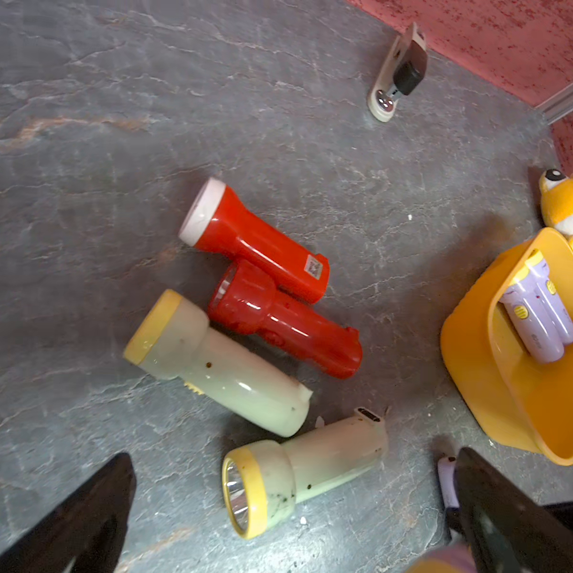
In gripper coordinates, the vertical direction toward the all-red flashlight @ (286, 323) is down.
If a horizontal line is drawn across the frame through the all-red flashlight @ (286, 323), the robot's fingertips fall below it.
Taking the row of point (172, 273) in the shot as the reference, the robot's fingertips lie below it.
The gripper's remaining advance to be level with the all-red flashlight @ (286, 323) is 128 mm.
